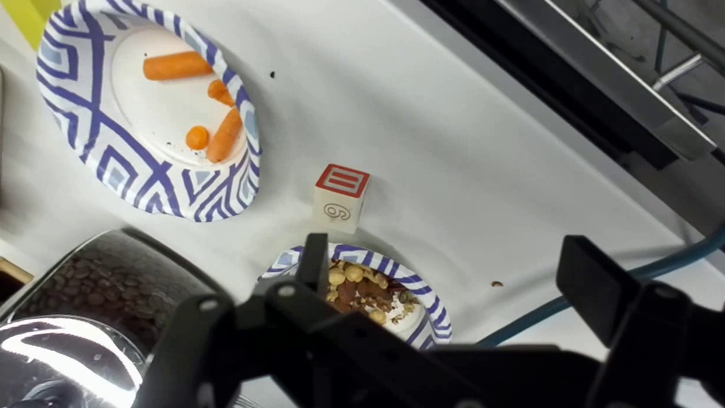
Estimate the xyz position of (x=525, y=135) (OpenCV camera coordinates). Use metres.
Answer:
(0.093, -0.039, 0.245)

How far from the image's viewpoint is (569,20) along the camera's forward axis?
0.832 feet

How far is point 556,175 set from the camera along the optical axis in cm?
25.4

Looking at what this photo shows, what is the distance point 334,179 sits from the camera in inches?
10.85

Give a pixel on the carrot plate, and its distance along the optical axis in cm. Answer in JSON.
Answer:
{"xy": [153, 117], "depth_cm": 30.5}

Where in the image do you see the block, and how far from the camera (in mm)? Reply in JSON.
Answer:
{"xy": [339, 201], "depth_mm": 268}

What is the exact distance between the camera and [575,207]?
262mm

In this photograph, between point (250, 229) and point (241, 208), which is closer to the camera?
point (241, 208)

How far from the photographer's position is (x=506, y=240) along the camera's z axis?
28.9 centimetres

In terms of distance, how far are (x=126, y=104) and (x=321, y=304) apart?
26.7cm

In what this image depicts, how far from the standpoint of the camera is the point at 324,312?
10.6 cm

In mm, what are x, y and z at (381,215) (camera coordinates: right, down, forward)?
(13, 8, 304)

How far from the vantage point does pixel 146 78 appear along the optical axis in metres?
0.27

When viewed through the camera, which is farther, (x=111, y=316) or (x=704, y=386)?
(x=111, y=316)

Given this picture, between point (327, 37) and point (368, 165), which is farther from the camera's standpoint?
point (368, 165)

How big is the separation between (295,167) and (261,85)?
59 millimetres

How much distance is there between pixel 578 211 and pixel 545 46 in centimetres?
10.3

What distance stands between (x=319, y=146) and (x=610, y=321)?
20.0 cm

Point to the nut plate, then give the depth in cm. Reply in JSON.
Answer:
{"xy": [420, 293], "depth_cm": 28.6}

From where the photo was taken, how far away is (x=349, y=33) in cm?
23.8
